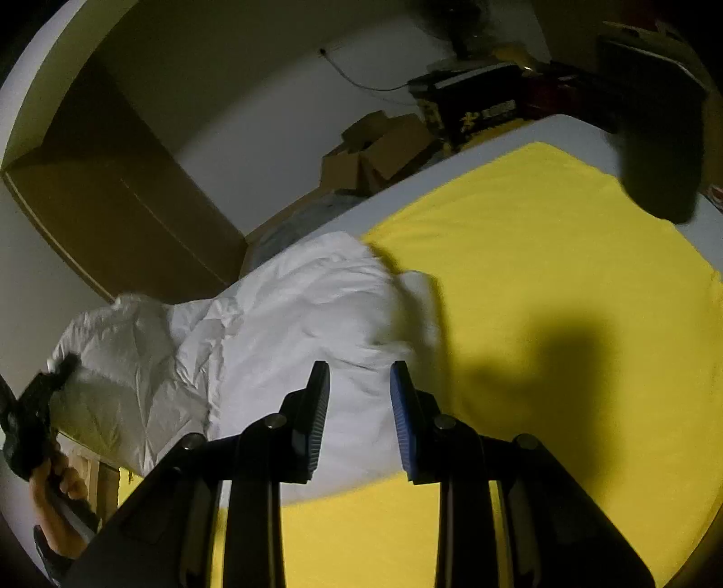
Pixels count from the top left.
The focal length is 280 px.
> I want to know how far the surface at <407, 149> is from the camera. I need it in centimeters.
About 117.2 cm.
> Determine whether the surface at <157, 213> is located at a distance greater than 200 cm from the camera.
no
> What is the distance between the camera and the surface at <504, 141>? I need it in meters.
It's about 0.452 m away.
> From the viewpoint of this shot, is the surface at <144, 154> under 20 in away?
no
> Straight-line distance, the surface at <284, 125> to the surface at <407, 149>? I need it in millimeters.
That's roughly 776 mm.
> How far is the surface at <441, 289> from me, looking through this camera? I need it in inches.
Estimated at 13.1 in.
